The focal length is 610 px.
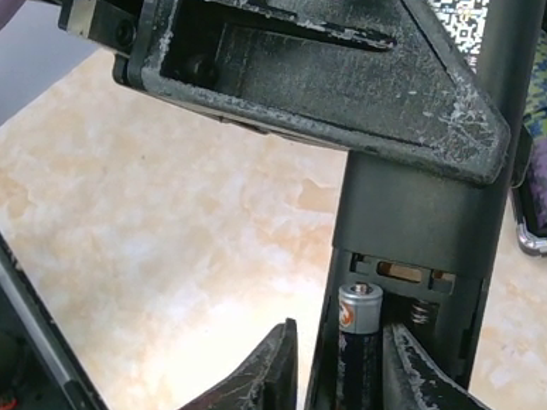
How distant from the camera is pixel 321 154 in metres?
0.554

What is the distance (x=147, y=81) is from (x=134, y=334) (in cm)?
41.7

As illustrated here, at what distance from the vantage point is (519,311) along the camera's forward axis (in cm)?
43.2

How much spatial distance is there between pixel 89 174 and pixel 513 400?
0.445m

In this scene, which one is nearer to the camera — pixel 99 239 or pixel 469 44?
pixel 469 44

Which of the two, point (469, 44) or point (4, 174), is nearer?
point (469, 44)

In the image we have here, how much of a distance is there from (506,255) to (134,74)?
0.381 metres

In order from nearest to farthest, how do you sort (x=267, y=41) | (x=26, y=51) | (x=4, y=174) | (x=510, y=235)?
(x=267, y=41) < (x=510, y=235) < (x=4, y=174) < (x=26, y=51)

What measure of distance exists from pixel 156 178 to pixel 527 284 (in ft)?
1.153

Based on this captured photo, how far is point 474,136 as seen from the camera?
0.124 metres

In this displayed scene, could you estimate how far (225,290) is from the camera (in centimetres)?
52.2

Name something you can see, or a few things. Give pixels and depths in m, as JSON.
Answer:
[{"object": "dark battery", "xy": [356, 375], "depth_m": 0.139}]

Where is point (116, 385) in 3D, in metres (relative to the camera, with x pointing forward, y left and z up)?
(0.514, 0.127, -0.149)

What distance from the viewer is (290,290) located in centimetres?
50.2

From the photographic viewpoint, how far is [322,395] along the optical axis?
0.147 metres

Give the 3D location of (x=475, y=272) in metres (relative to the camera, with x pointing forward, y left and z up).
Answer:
(0.132, -0.045, -0.015)

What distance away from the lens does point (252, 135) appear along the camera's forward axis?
589mm

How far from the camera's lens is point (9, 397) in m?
0.519
